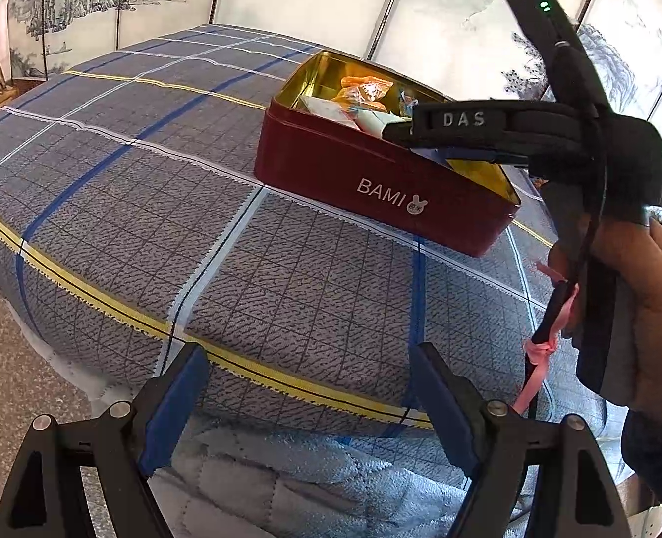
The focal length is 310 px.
Prompt: i need the depth for the surface at 345,397
Report lengths in mm.
Response: Around 115mm.

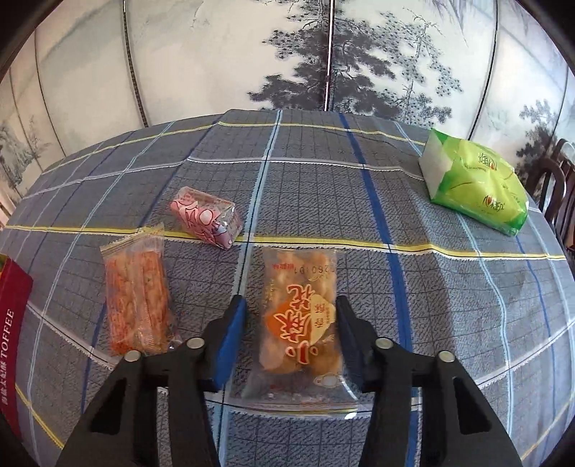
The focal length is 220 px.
Prompt: i need the depth for the surface at 195,334
Report lengths in mm.
Response: Around 116mm.

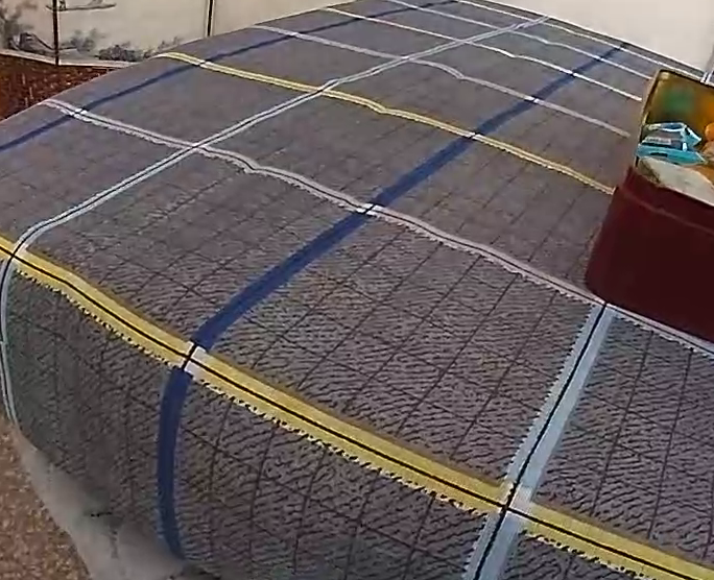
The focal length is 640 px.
Prompt: i need the depth for the surface at 85,69
Report lengths in mm.
Response: Around 1498mm.

